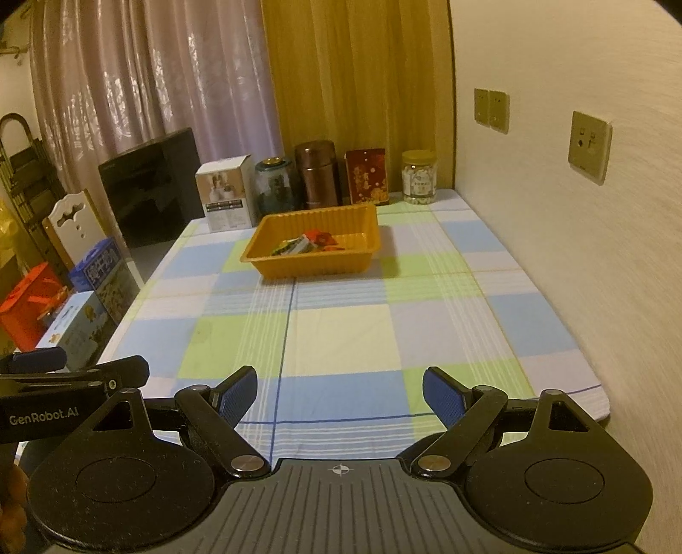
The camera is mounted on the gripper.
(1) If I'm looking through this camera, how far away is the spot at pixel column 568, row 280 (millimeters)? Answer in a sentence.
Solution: In this image, the depth of the spot at pixel column 568, row 280 is roughly 431 mm.
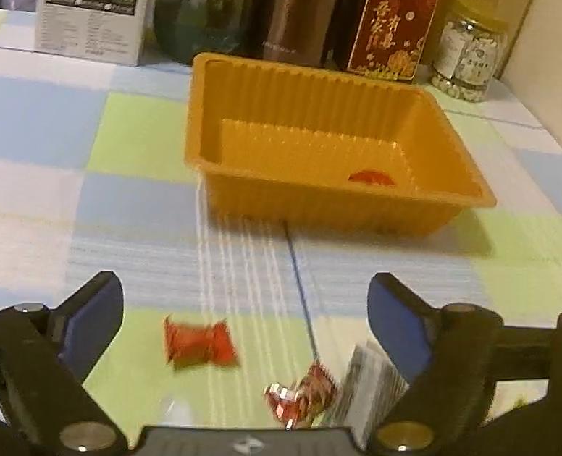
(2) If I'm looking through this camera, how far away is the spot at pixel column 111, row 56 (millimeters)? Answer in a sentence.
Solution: In this image, the depth of the spot at pixel column 111, row 56 is roughly 605 mm.
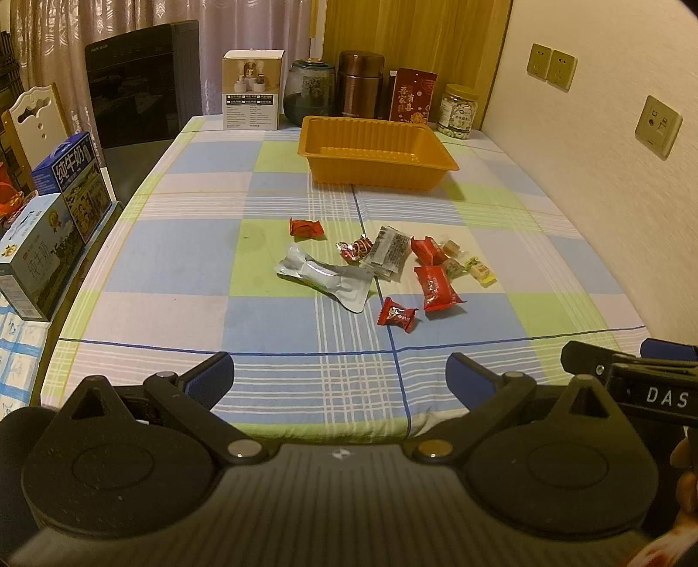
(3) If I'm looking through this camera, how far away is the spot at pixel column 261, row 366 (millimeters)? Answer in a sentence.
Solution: In this image, the depth of the spot at pixel column 261, row 366 is roughly 299 mm.
